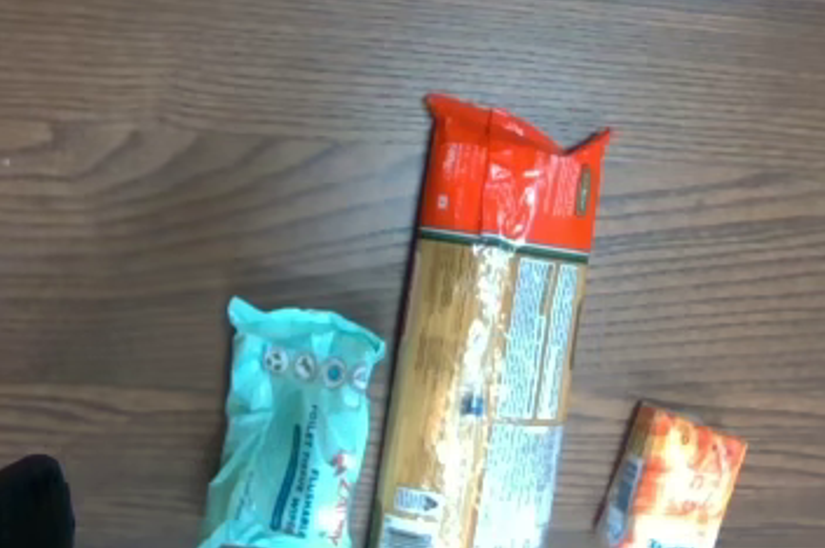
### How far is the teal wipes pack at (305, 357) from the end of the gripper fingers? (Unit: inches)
10.7

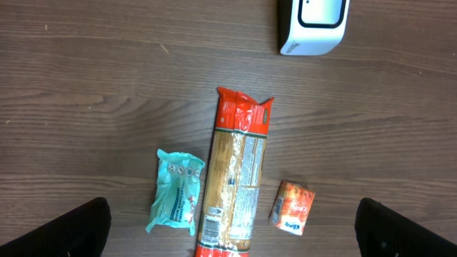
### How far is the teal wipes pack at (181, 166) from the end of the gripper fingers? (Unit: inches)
10.7

